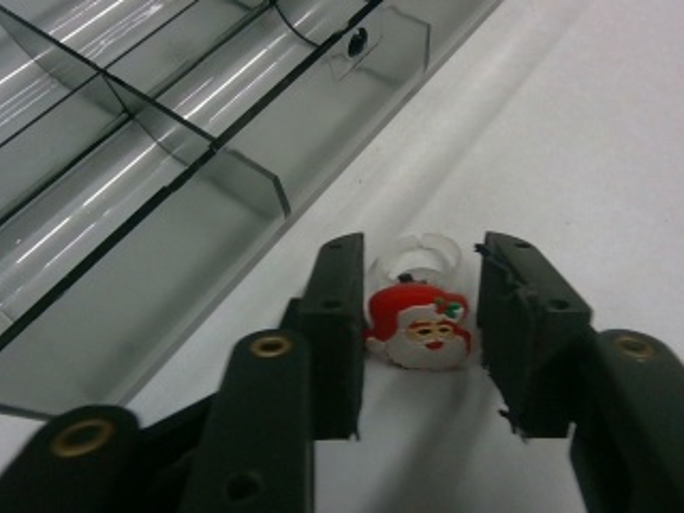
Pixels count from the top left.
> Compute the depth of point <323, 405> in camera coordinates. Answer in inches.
Approximately 2.8 inches.
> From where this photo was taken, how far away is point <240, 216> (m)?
Estimated at 0.101 meters.
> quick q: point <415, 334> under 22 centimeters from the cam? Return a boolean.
True
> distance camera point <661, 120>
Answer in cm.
About 12.9 centimeters from the camera.
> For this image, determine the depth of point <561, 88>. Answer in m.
I'd say 0.139 meters.
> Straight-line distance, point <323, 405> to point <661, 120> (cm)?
That's roughly 13.0 centimeters.
